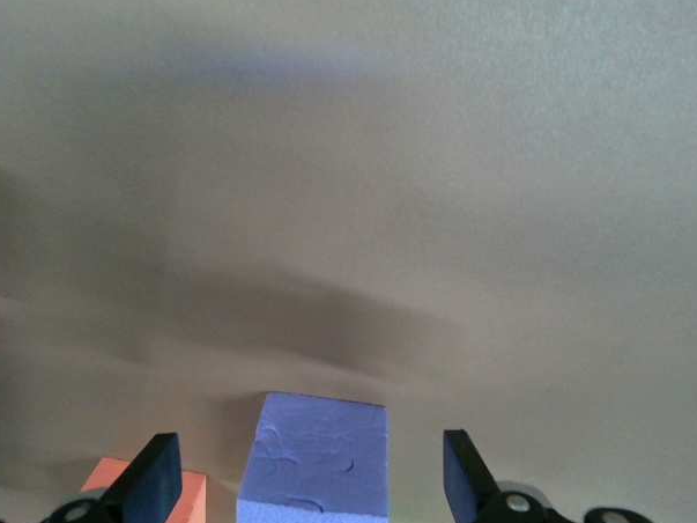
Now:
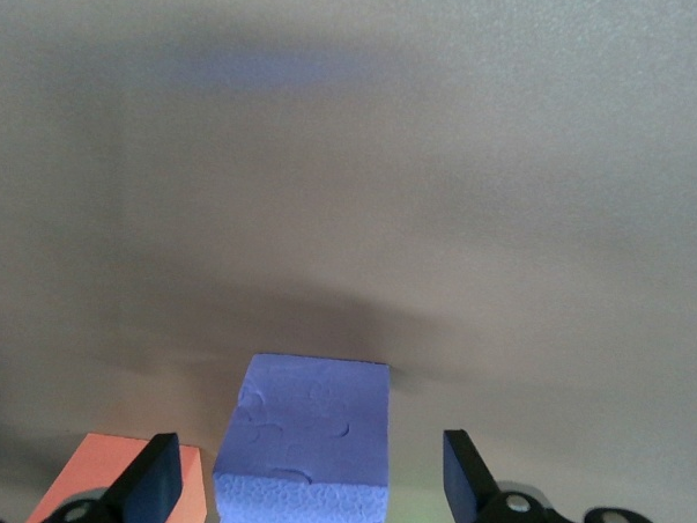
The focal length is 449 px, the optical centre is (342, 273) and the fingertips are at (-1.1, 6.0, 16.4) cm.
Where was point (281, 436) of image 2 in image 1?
[295, 469]
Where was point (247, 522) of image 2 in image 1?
out of view
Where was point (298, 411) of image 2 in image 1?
[309, 447]
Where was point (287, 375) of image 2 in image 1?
[298, 413]
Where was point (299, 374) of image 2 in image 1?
[309, 413]
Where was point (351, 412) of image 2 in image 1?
[355, 449]
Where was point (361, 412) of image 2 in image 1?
[363, 449]
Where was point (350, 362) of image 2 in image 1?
[353, 404]
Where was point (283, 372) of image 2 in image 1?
[295, 410]
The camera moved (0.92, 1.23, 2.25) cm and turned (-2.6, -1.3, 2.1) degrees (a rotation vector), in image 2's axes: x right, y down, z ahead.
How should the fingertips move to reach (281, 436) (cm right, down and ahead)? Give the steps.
Same point in image 1: (295, 469)
Lens distortion: small
Without the rotation = (295, 469) rotated by (2.6, 1.3, -2.1) degrees = (313, 446)
Disparity in x = 313 - 281 = 32 px
Pixels from centre = 313 - 342 = -29 px
Depth = (focal length * move right - pixels from centre * move ahead) / disparity = (449 * 0.92 - (-29) * 2.25) / 32 = (413.08 - (-65.25)) / 32 = 478.33 / 32 = 14.9 cm
Right of the camera = (x - centre x) * depth / focal length = (281 - 342) * 14.9 / 449 = -2.0 cm
Down from the camera = (y - centre y) * depth / focal length = (436 - 273) * 14.9 / 449 = 5.4 cm
From the fingertips = (right, down, depth) - fingertips = (-2.0, 5.4, 14.9) - (-1.1, 6.0, 16.4) = (-0.9, -0.6, -1.5) cm
Is that point where the fingertips would close? yes
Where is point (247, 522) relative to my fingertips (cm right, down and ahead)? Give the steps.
Same point in image 1: out of view, so can't triangulate
Depth by eye: about 14.8 cm
Right of the camera = (x - centre x) * depth / focal length = (247 - 342) * 14.8 / 449 = -3.1 cm
Down from the camera = (y - centre y) * depth / focal length = (522 - 273) * 14.8 / 449 = 8.2 cm
From the fingertips = (right, down, depth) - fingertips = (-3.1, 8.2, 14.8) - (-1.1, 6.0, 16.4) = (-2.0, 2.2, -1.6) cm
Is that point where the fingertips would close? no
